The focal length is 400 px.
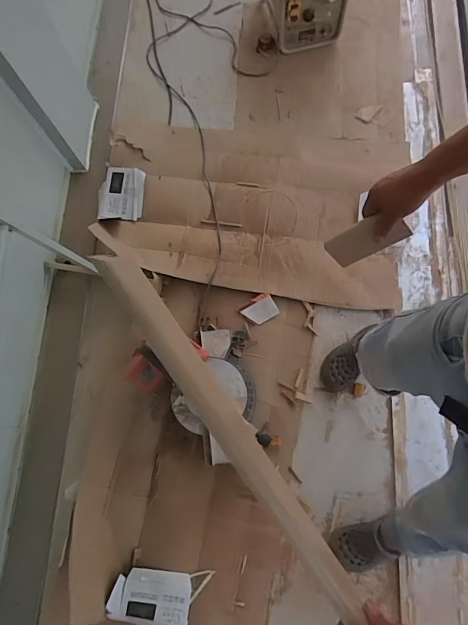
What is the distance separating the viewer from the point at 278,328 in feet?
4.532

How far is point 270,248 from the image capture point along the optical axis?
1444 millimetres

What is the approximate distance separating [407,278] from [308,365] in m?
0.464

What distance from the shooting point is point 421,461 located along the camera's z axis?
125.3 cm

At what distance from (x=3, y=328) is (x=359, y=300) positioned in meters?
1.215

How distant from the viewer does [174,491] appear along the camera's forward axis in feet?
4.184

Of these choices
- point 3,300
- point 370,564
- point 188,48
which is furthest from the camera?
point 188,48

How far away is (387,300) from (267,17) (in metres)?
1.207

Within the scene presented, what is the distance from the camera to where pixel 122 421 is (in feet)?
4.095

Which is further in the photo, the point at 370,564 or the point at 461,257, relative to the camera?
the point at 461,257

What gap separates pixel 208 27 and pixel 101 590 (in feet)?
6.714

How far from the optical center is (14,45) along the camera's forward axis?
1340 millimetres

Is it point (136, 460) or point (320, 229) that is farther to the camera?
point (320, 229)

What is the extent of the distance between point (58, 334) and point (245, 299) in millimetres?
685

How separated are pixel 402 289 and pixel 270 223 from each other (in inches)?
20.53

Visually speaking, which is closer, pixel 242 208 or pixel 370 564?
pixel 370 564

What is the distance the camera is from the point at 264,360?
4.425 feet

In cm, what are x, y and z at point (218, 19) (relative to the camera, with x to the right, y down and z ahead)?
(-6.2, -120.9, 163.4)

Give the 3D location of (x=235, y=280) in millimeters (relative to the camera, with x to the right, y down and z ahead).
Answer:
(5, -116, 1414)

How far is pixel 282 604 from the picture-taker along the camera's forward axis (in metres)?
1.211

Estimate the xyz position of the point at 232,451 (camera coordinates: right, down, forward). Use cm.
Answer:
(-0.1, 12.9, 36.7)

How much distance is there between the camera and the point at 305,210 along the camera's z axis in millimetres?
1454

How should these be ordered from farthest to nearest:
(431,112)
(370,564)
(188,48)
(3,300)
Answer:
(188,48) → (431,112) → (3,300) → (370,564)
